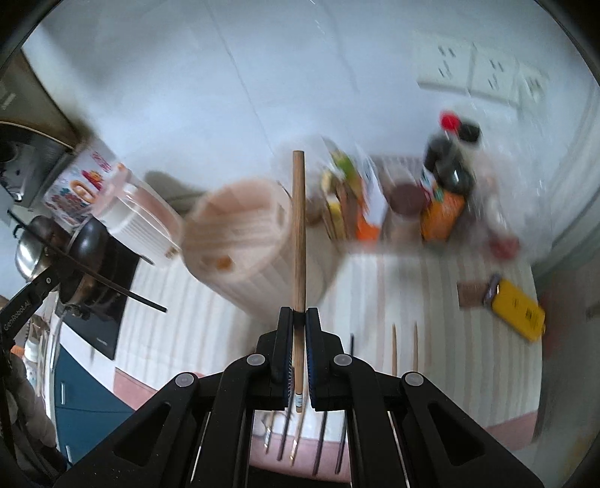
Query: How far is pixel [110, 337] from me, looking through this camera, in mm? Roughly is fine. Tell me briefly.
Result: About 457 millimeters.
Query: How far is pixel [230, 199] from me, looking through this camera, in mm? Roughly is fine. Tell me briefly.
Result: About 285 millimeters.
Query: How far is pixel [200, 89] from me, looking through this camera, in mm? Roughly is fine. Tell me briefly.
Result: About 284 millimeters.
